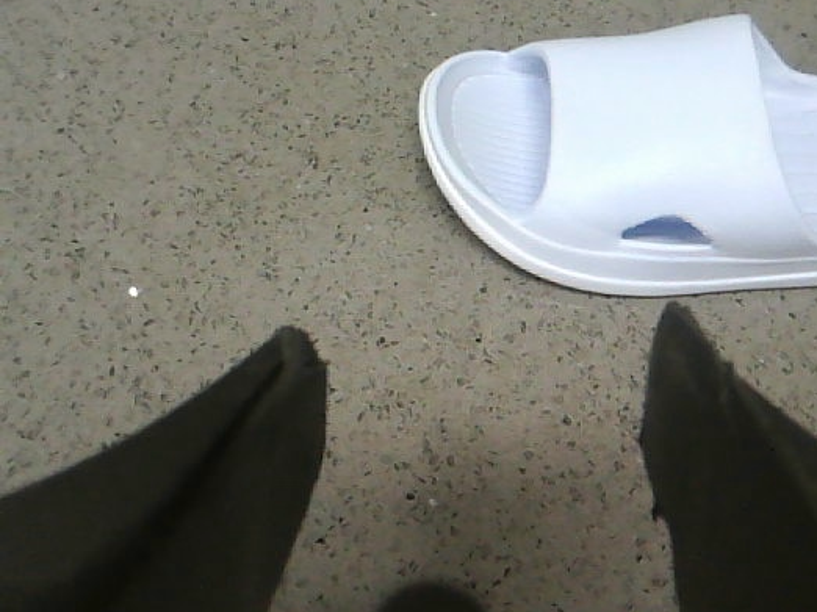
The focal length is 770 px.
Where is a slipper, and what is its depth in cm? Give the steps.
Location: (659, 163)
Edges: (704, 20), (719, 289)
Apparent size = √((719 - 704)² + (289 - 20)²) = 269 px
True size ≈ 9.9 cm
Depth = focal length · true size / apparent size = 770 · 9.9 / 269 = 28.3 cm
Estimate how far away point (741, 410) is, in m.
0.093
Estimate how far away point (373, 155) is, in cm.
30.7
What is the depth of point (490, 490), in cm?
24.2
